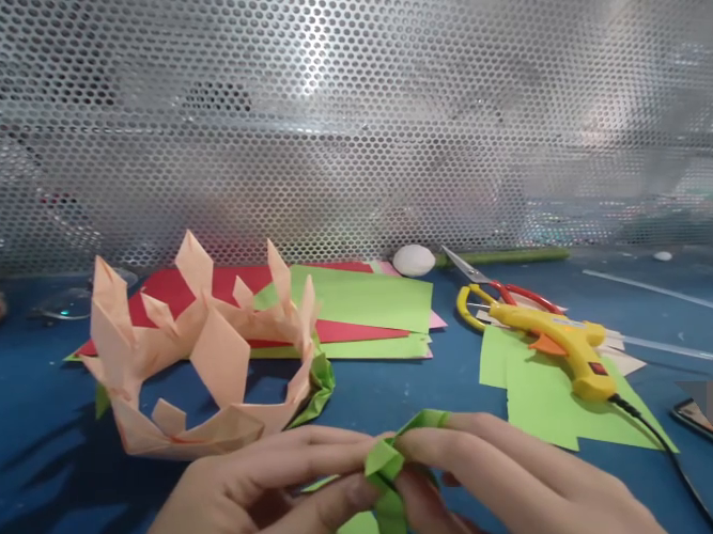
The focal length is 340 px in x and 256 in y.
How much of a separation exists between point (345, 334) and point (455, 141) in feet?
1.430

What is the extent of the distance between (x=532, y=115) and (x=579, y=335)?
0.453 m

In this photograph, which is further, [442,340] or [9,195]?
[9,195]

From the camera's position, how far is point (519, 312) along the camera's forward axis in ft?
1.131

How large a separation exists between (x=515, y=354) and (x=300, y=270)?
0.308m

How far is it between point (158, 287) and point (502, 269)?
494 mm

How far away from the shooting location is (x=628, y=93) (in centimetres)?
50.0

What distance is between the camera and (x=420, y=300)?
1.372 ft

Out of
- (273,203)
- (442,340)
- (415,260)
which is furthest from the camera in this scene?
(273,203)

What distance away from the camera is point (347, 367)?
0.994ft

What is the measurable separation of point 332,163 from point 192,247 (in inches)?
13.34

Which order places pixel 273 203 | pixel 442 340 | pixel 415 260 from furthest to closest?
pixel 273 203
pixel 415 260
pixel 442 340

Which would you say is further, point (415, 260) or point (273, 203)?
point (273, 203)

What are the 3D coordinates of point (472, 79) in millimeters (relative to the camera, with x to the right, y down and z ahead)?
(170, -367, 483)

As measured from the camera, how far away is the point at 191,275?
0.276m

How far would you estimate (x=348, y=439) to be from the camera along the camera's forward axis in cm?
16.8

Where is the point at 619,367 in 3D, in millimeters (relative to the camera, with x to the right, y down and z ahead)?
(235, 119, 310)

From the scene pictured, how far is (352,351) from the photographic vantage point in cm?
31.4

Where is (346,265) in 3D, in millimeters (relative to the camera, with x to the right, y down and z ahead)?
(-15, -4, 517)

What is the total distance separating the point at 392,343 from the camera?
32.5cm

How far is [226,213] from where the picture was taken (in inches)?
21.73

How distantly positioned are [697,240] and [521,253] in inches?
19.25

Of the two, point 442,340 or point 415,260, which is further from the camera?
point 415,260
